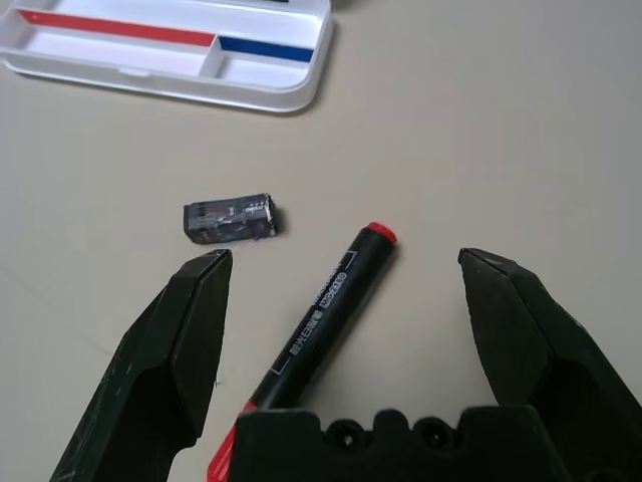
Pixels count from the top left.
The marker at <321, 312> and point <440, 463>: which is further from the camera? Answer in a sentence. The farther one is the marker at <321, 312>.
Point <397, 107> and point <436, 460>: which is further from the camera? Answer in a sentence. The farther one is point <397, 107>.
Point <34, 52> and point <206, 432>: which is further from the camera? Answer in a sentence. The farther one is point <34, 52>.
